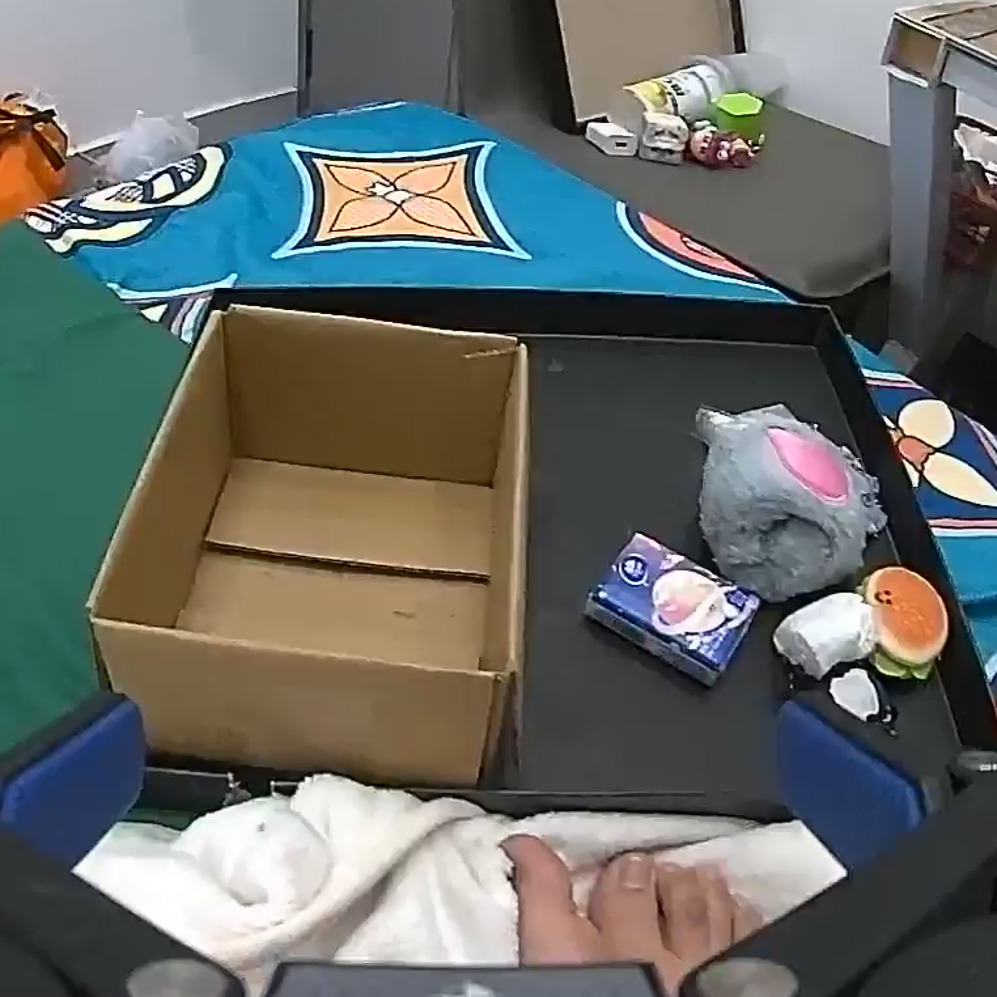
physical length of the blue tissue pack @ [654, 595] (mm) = 74
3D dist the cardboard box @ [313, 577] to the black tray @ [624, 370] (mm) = 256
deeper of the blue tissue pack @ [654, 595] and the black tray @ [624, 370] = black tray
